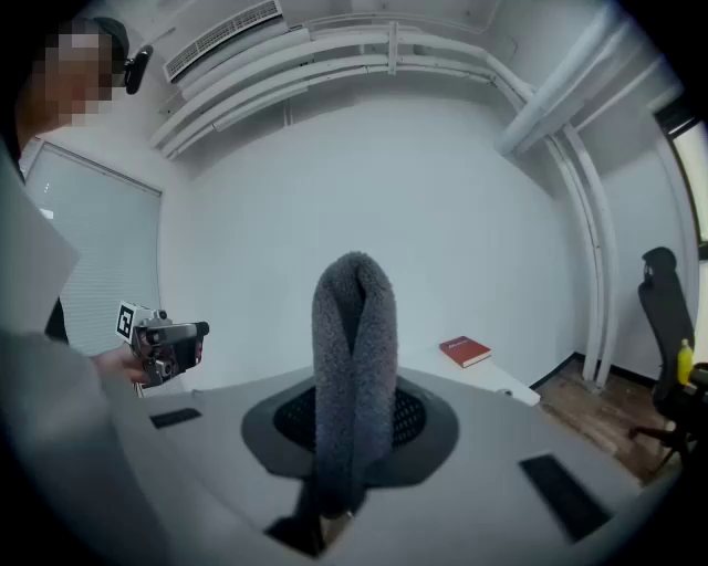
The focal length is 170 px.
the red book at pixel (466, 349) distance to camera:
725 millimeters
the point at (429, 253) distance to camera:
925 millimeters
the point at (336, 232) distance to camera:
963 millimeters
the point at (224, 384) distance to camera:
1011 millimeters
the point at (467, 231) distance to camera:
906 millimeters
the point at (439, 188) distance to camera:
926 millimeters
